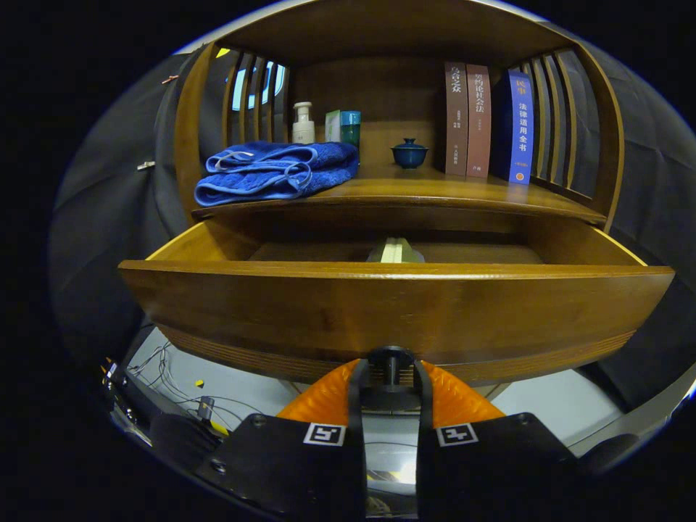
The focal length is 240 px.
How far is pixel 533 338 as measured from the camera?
4.50 inches

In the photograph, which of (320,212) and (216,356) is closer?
(216,356)

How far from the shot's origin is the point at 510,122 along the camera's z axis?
0.839ft

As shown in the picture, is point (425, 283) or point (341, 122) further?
point (341, 122)

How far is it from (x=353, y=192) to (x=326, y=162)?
0.198ft

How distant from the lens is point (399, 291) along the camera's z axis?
0.11m

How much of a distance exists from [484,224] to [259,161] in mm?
365

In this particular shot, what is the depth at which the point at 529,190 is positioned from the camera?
253 millimetres

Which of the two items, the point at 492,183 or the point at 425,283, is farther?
the point at 492,183

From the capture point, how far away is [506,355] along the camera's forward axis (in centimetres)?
12.5

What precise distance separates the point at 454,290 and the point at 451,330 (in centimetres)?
3.2

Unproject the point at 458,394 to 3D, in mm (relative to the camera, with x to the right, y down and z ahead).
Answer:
(47, 70, 83)

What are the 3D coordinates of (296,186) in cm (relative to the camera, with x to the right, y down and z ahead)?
(-5.0, -8.0, 21.1)

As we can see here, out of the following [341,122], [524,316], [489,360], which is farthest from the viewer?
[341,122]

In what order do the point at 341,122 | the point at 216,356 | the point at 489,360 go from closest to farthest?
the point at 489,360
the point at 216,356
the point at 341,122

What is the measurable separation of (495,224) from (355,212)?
24.6 centimetres

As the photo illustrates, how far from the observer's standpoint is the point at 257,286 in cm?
13.0

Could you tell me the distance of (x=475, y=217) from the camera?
1.165 feet

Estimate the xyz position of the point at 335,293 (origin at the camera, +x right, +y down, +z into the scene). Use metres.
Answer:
(-0.007, 0.019, 0.122)

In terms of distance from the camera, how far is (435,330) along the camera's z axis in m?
0.12

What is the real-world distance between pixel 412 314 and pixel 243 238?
315 millimetres

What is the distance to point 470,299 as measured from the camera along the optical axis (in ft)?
0.36

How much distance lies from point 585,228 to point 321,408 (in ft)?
1.09
